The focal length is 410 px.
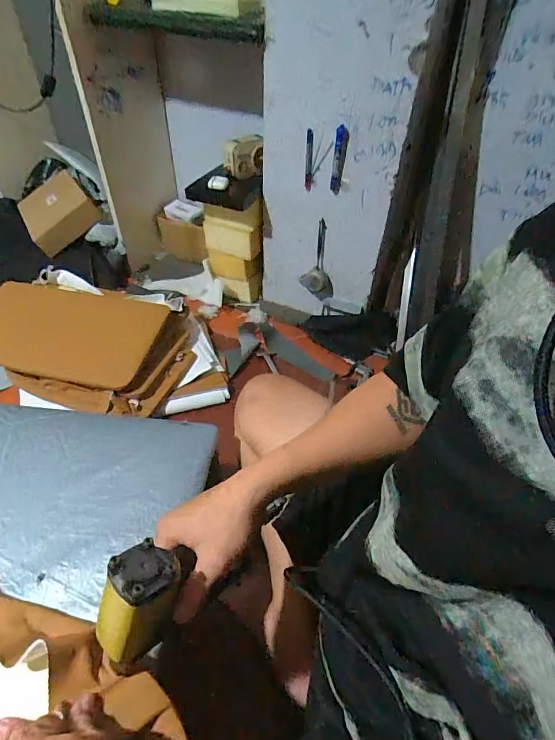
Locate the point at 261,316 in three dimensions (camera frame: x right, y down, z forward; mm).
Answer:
(-48, -156, 1211)

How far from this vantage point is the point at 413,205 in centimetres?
110.2

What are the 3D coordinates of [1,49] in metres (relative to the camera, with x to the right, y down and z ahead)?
(-0.687, -0.798, 1.030)

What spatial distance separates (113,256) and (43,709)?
1.17 metres

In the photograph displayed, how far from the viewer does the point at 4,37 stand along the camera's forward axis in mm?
990

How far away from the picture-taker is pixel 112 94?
43.62 inches

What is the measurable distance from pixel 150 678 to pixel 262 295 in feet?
3.45

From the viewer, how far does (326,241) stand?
111.4 centimetres

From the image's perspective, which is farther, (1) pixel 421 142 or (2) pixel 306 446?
(1) pixel 421 142

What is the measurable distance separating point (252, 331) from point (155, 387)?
329 millimetres

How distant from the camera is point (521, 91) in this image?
1019 millimetres

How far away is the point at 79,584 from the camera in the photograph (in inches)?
18.00

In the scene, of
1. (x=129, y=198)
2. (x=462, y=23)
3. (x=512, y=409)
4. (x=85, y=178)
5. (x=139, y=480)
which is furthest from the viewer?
(x=129, y=198)

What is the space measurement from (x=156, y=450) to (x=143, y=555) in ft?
0.85

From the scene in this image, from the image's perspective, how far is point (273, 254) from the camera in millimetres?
1169

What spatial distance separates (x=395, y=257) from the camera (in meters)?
1.16

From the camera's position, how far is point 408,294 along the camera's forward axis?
1.21 m

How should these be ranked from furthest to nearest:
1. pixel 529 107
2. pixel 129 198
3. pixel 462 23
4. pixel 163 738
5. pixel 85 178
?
pixel 129 198, pixel 85 178, pixel 529 107, pixel 462 23, pixel 163 738

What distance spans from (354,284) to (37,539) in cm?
94.8

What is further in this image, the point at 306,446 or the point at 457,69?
the point at 457,69

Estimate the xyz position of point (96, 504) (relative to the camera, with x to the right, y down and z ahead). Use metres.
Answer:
(-0.230, 0.170, 0.525)

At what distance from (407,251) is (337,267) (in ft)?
0.68

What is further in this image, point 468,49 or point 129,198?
point 129,198
